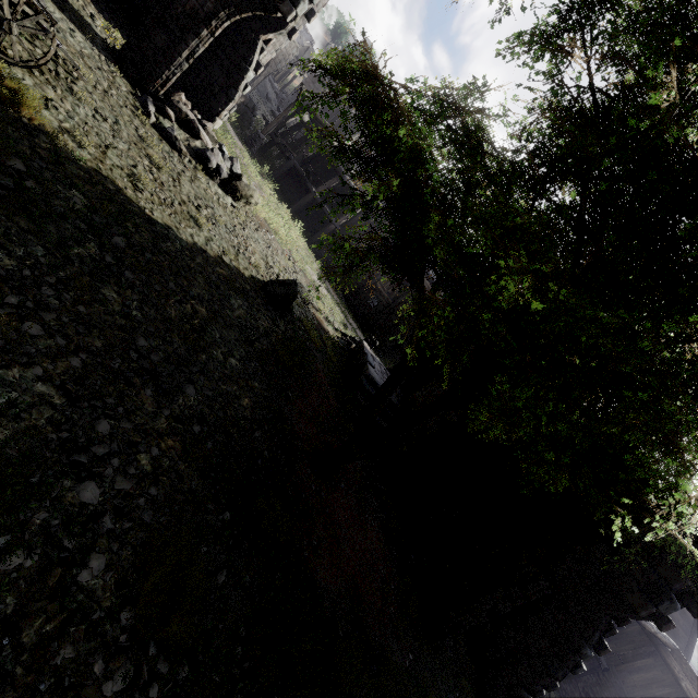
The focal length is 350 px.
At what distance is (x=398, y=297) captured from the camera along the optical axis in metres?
27.3

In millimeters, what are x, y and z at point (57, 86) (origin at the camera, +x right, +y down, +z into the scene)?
(-5839, -5249, 6984)

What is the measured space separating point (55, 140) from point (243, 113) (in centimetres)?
2064

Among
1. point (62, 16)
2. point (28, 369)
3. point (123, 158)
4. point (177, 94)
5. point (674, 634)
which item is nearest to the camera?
point (28, 369)

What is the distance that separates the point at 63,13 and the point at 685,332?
1472 centimetres

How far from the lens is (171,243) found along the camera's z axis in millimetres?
7711

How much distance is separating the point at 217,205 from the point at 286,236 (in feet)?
18.0

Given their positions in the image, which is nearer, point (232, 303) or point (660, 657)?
point (232, 303)

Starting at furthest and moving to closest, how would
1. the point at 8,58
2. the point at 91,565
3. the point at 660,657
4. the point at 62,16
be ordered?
the point at 660,657
the point at 62,16
the point at 8,58
the point at 91,565

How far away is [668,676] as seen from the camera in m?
15.3

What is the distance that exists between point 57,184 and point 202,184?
583cm

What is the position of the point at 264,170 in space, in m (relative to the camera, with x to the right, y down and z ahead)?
(-4.75, -10.02, 19.61)

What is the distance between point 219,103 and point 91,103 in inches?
259

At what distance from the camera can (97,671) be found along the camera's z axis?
3.00 m

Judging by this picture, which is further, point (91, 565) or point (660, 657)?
point (660, 657)

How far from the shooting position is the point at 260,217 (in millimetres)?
14945

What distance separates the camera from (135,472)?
4254 mm

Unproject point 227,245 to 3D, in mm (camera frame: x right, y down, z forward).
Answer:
(-3582, -3036, 10281)

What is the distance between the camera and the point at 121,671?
3148mm

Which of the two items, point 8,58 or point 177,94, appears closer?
point 8,58

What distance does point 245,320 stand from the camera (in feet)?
29.2

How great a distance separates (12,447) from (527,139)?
24.9 feet

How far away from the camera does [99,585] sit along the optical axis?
3365 millimetres
